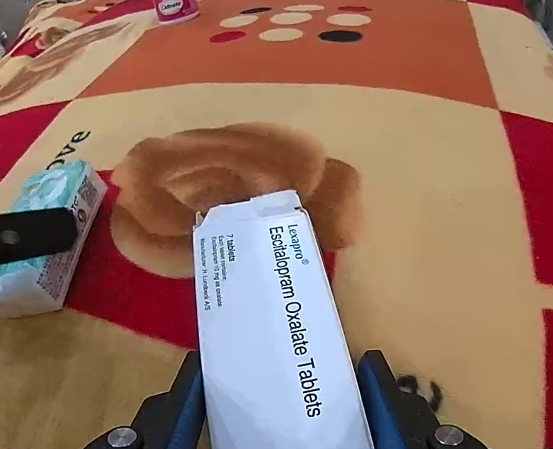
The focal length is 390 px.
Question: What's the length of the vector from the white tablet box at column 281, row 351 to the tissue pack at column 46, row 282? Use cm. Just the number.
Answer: 10.4

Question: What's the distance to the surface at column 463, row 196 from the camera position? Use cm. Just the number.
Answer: 15.8

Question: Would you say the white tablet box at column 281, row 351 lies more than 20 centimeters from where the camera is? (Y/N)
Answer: N

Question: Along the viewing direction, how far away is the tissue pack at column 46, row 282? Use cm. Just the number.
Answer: 13.9

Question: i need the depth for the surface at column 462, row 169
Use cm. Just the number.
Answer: 16.9

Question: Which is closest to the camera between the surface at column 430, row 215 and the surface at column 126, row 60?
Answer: surface at column 430, row 215

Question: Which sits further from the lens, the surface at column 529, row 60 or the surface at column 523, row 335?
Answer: surface at column 529, row 60

